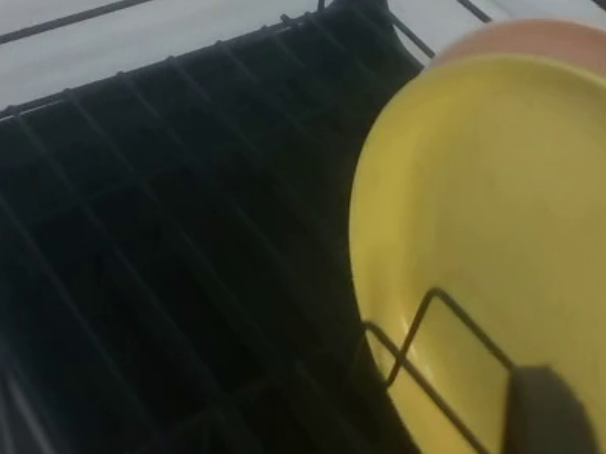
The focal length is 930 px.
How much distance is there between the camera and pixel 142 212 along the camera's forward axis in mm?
444

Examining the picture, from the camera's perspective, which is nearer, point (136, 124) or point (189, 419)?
point (189, 419)

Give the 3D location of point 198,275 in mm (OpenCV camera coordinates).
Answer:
(-47, 22, 419)

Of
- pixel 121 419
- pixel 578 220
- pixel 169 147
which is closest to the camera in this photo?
pixel 578 220

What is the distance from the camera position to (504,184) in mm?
312

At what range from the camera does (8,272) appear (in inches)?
16.20

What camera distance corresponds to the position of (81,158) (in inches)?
18.41

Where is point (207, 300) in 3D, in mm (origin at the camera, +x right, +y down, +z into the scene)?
(-42, 32, 411)

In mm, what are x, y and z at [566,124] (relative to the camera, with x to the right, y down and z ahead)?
(80, -31, 284)

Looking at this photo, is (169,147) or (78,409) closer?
(78,409)

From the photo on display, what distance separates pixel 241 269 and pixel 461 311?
12.1cm

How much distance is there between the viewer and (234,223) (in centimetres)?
44.3

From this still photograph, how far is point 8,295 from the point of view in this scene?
1.324ft

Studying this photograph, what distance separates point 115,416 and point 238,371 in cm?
5.3

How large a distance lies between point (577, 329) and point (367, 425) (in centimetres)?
10.7

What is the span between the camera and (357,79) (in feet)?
1.724

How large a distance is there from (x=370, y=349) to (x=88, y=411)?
115 mm

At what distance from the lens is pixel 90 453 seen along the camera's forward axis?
1.166 ft

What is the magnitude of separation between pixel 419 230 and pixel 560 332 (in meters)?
0.067

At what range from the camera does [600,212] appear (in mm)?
284

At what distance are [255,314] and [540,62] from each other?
0.181m

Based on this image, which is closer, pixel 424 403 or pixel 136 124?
pixel 424 403

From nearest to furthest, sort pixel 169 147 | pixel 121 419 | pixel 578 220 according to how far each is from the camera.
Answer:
pixel 578 220 < pixel 121 419 < pixel 169 147
